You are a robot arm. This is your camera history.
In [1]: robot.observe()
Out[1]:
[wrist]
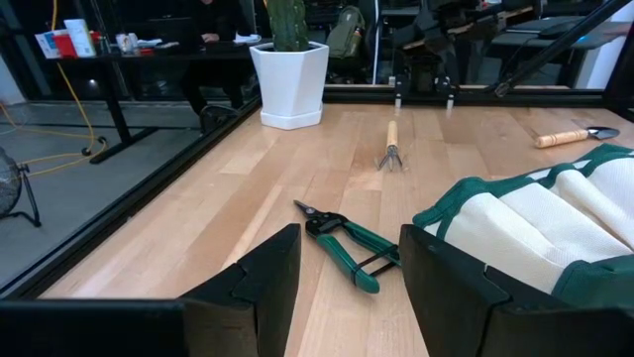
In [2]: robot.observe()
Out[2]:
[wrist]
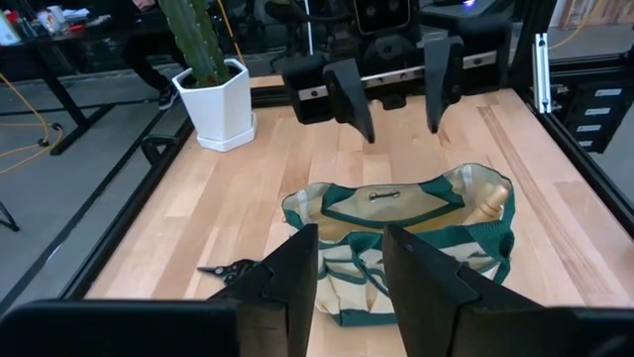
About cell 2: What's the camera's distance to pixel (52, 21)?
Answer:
2.10 m.
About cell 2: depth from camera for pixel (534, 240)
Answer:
0.42 m.
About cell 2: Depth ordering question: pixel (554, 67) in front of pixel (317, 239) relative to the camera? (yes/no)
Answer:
No.
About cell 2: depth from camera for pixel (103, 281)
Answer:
0.46 m.
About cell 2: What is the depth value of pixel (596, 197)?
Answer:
0.46 m.
